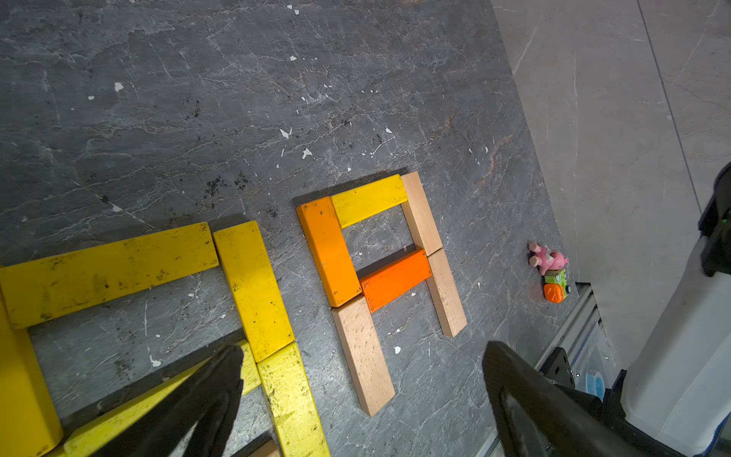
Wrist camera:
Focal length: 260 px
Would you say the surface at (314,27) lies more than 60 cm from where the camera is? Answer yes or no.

No

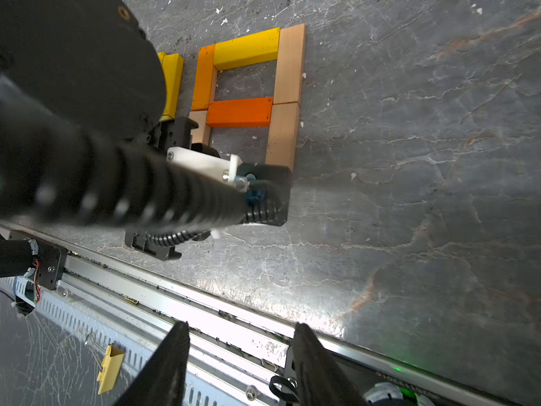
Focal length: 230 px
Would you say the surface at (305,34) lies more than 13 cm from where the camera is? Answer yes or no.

Yes

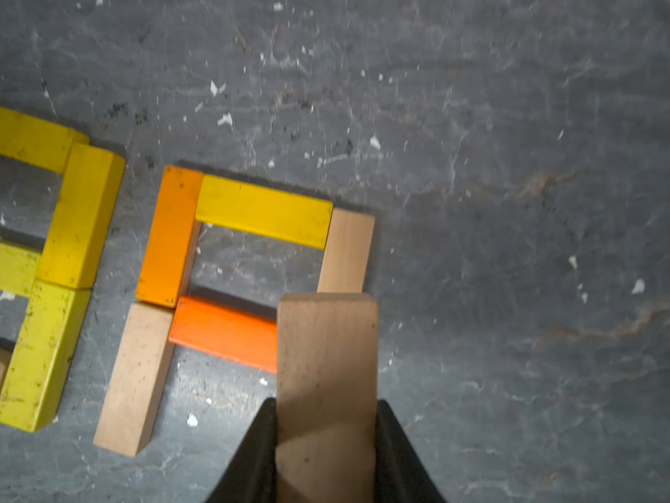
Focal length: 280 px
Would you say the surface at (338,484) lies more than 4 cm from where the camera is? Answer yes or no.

Yes

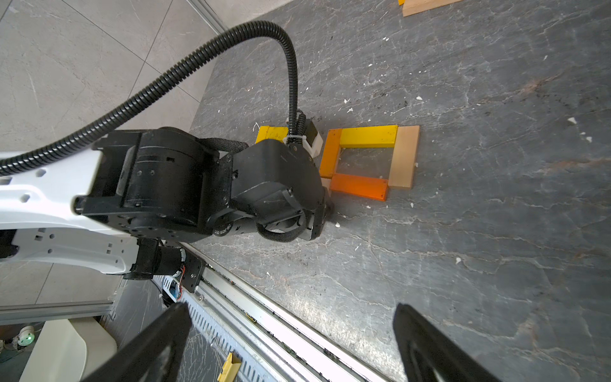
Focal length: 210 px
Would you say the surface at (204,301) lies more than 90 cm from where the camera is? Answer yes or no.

No

